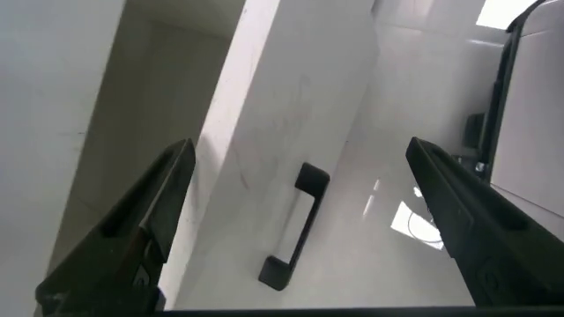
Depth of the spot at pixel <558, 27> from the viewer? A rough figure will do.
around 32 centimetres
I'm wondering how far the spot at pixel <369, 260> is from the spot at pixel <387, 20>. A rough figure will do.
around 54 centimetres
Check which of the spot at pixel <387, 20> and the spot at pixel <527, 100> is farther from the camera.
the spot at pixel <387, 20>
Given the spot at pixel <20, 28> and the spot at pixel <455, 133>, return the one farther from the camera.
the spot at pixel <455, 133>
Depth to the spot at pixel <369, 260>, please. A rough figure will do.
around 64 centimetres
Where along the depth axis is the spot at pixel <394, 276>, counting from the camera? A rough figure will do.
around 62 centimetres
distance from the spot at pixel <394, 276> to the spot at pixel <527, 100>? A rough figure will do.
around 43 centimetres
